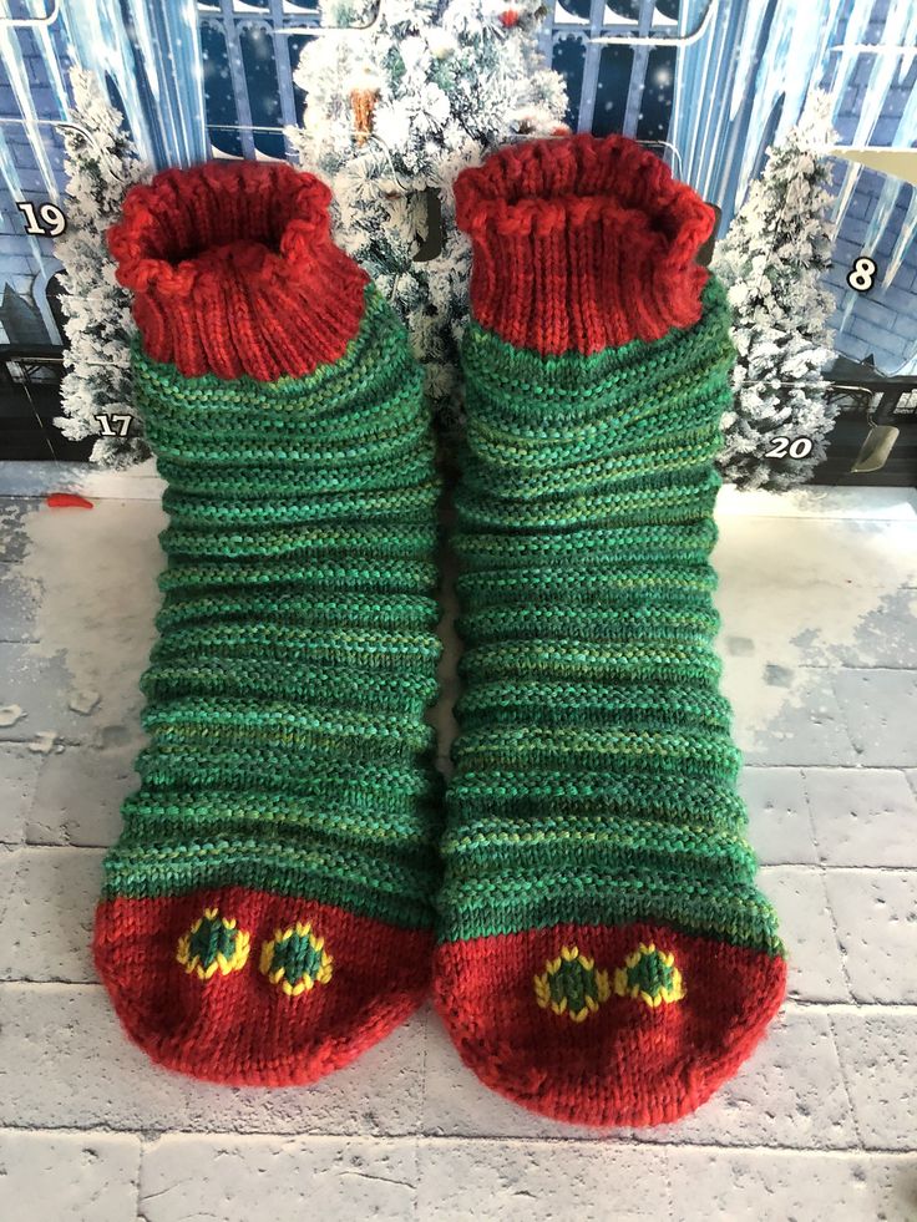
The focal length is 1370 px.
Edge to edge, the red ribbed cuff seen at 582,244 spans 3 inches.
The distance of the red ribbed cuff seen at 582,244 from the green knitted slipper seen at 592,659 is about 5 inches.
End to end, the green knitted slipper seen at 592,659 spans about 12 inches.
